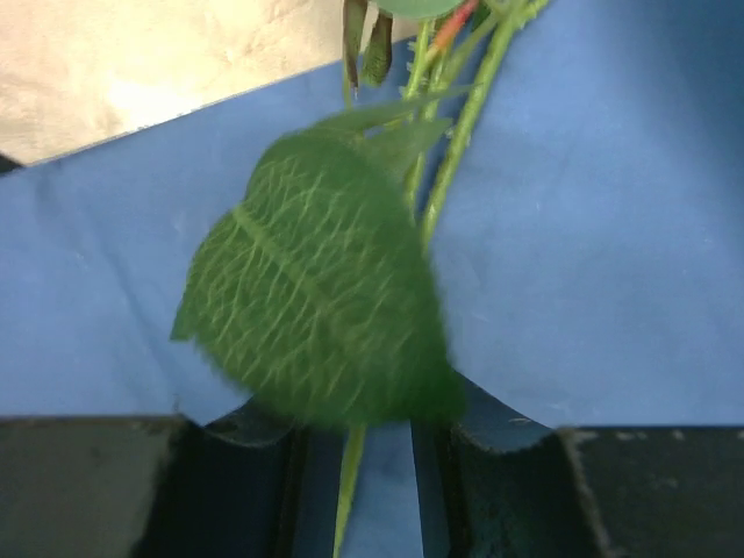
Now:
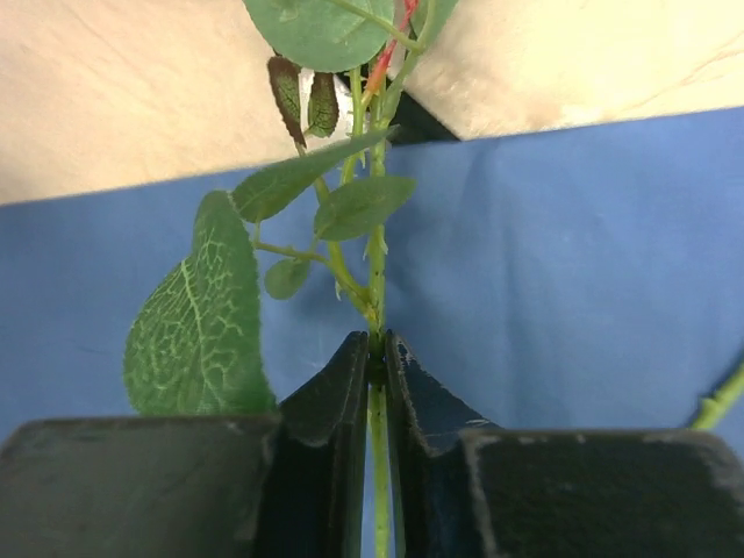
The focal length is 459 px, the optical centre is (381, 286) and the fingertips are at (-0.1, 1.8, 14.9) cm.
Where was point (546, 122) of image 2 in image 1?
[120, 123]
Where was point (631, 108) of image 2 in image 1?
[204, 90]
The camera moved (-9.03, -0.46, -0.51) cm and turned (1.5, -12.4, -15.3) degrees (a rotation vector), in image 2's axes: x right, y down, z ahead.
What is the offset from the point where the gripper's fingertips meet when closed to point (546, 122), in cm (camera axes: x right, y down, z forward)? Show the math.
Same point in image 1: (120, 123)
Lens distortion: small
Without the rotation = (120, 123) rotated by (-1.5, 12.4, 15.3) degrees = (284, 104)
Disparity in x = 284 - 546 = -262 px
Pixels from centre = 284 - 381 = -97 px
Depth = (focal length · move right - pixels from centre · move ahead) / disparity = (459 · (-9.03) - (-97) · (-0.51)) / (-262) = (-4144.77 - 49.47) / (-262) = -4194.24 / (-262) = 16.0 cm
Right of the camera = (x - centre x) · depth / focal length = (546 - 381) · 16.0 / 459 = 5.8 cm
Down from the camera = (y - centre y) · depth / focal length = (122 - 286) · 16.0 / 459 = -5.7 cm
From the fingertips = (right, down, depth) - fingertips = (5.8, -5.7, 16.0) - (-0.1, 1.8, 14.9) = (5.9, -7.5, 1.1) cm
Would closing now pinch that exact spot? no
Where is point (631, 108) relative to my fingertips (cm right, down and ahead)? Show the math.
Same point in image 1: (204, 90)
Lens distortion: small
Without the rotation = (204, 90) rotated by (-1.5, 12.4, 15.3) degrees = (363, 88)
Disparity in x = 363 - 631 = -268 px
Pixels from centre = 363 - 381 = -18 px
Depth = (focal length · move right - pixels from centre · move ahead) / disparity = (459 · (-9.03) - (-18) · (-0.51)) / (-268) = (-4144.77 - 9.18) / (-268) = -4153.95 / (-268) = 15.5 cm
Right of the camera ≈ 8.6 cm
Down from the camera ≈ -6.1 cm
From the fingertips = (right, down, depth) - fingertips = (8.6, -6.1, 15.5) - (-0.1, 1.8, 14.9) = (8.7, -7.9, 0.6) cm
Would closing now pinch that exact spot? no
